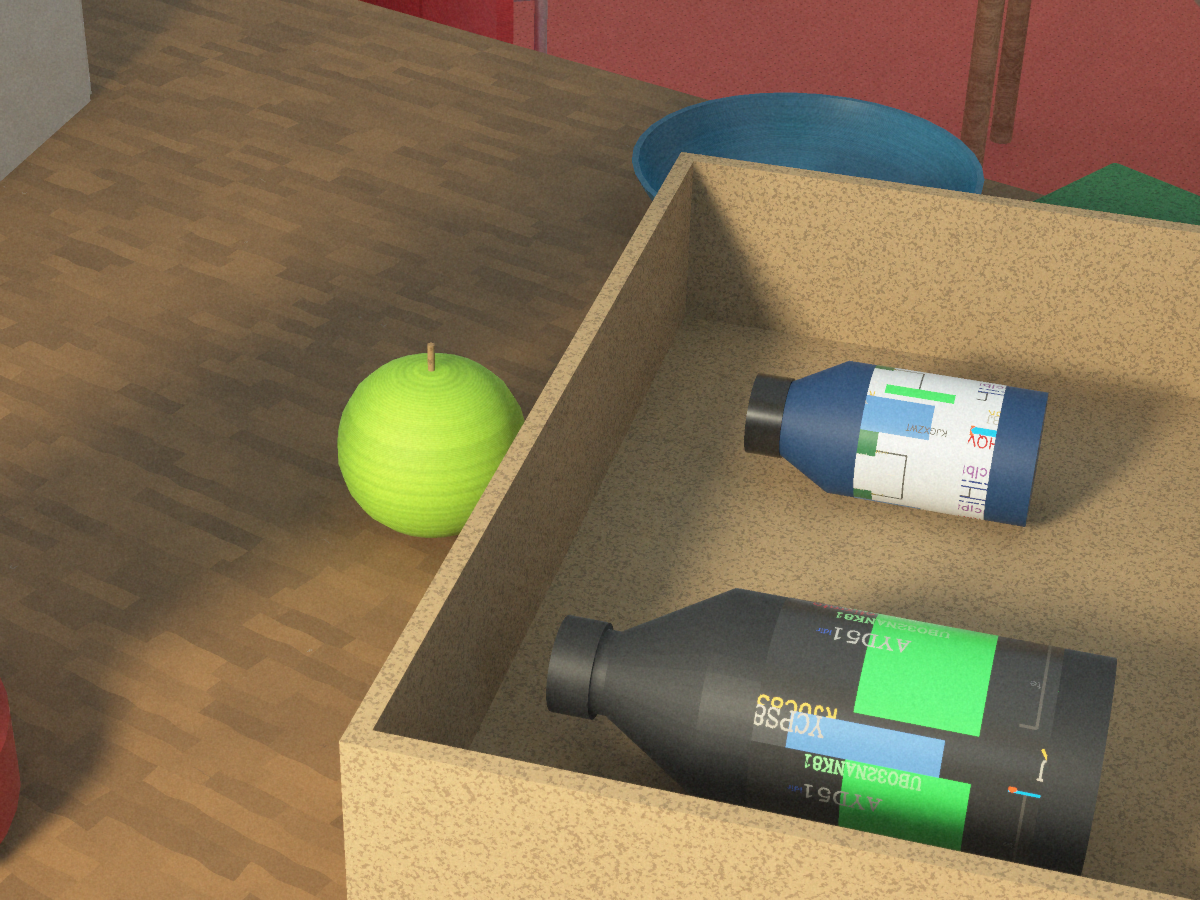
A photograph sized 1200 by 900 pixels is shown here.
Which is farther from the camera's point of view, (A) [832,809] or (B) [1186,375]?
(B) [1186,375]

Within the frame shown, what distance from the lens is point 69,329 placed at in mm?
891

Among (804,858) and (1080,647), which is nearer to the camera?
(804,858)

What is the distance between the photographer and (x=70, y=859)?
2.076 feet

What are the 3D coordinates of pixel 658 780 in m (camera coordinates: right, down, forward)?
(0.018, 0.102, 0.664)

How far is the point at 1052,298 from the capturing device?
2.812ft

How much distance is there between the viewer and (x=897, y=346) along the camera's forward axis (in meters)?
0.887

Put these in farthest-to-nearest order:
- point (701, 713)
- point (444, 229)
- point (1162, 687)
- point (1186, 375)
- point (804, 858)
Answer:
1. point (444, 229)
2. point (1186, 375)
3. point (1162, 687)
4. point (701, 713)
5. point (804, 858)

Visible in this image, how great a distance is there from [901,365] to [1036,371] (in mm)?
55

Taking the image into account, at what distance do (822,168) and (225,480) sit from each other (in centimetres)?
35.9

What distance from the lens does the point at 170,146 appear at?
1.040 metres

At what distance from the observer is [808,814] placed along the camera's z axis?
0.624 m

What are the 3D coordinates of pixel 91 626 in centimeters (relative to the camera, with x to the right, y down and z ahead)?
(-17.1, 5.9, 72.5)

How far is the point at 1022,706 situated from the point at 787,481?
0.711 ft

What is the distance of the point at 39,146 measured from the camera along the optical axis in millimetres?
1036

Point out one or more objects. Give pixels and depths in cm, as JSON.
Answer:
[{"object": "bottle", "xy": [856, 720], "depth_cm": 60.8}]

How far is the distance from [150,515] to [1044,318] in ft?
1.176

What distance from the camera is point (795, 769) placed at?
0.613 metres
